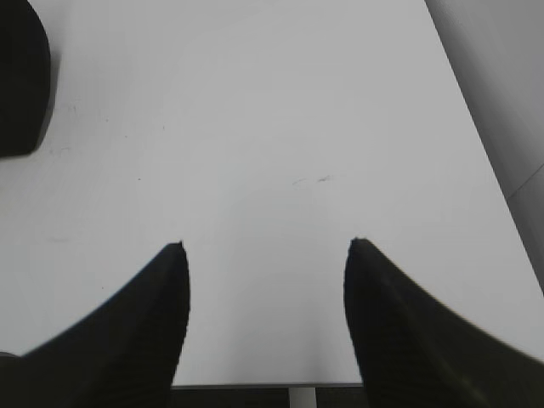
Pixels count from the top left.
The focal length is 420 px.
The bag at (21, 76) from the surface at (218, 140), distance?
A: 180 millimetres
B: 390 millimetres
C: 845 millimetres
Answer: A
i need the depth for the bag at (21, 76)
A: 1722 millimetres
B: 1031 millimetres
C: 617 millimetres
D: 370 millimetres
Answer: D
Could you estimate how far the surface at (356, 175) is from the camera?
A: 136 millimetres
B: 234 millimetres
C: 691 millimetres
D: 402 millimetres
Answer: D
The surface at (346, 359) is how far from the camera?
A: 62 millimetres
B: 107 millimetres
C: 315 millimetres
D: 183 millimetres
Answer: C
